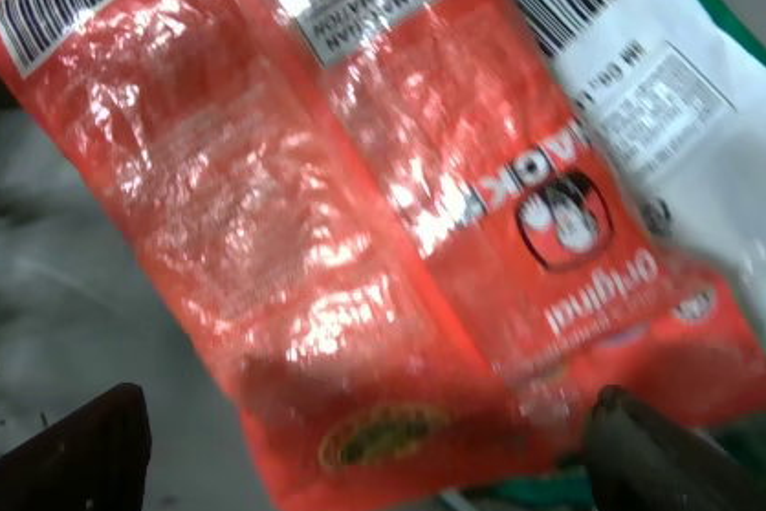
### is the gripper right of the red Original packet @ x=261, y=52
yes

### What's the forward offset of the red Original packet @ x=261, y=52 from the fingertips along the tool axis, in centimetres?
4.2 centimetres

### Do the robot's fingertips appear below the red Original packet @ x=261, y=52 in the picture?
yes

